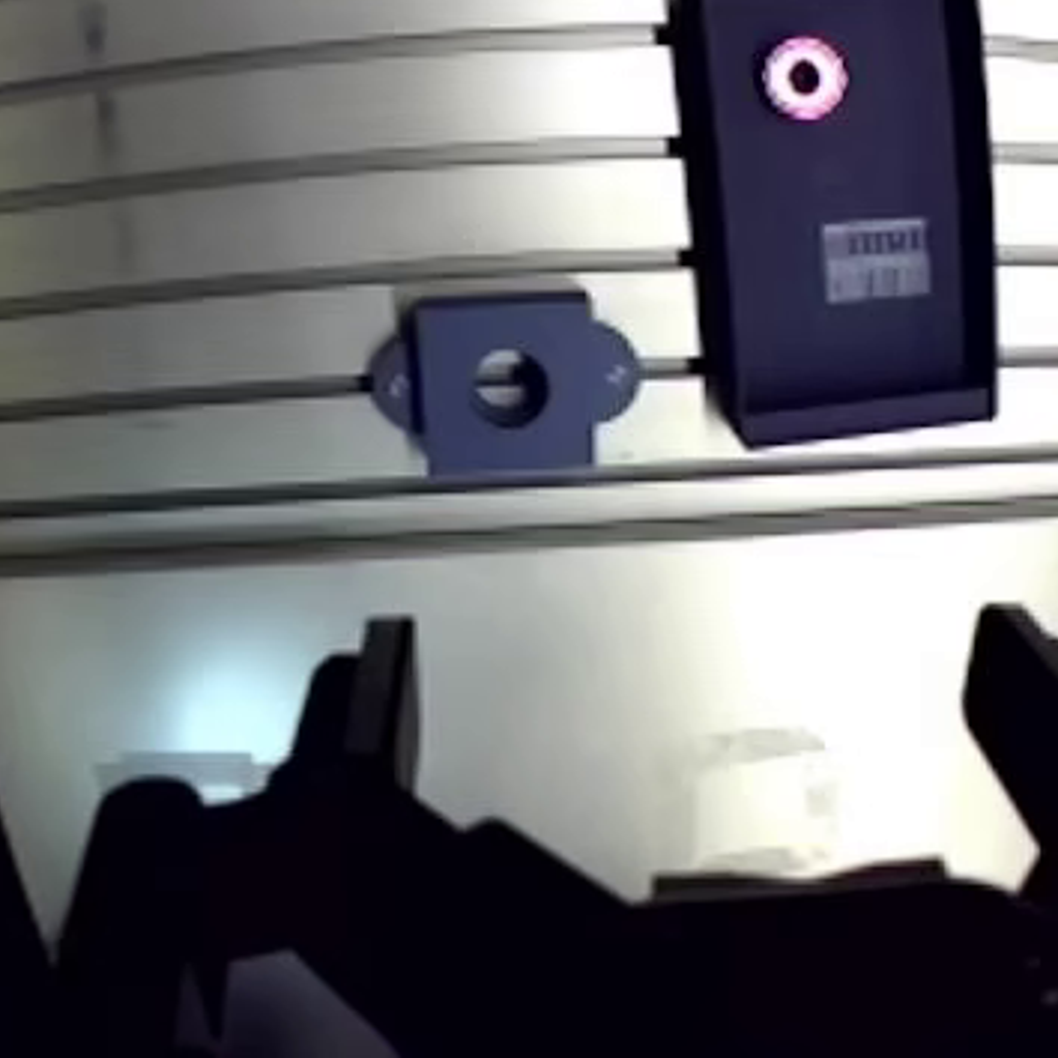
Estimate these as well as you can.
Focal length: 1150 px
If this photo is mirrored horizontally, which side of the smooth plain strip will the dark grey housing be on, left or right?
Right
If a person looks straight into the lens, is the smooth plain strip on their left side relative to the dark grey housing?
Yes
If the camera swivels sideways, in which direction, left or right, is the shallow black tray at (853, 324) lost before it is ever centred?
Left
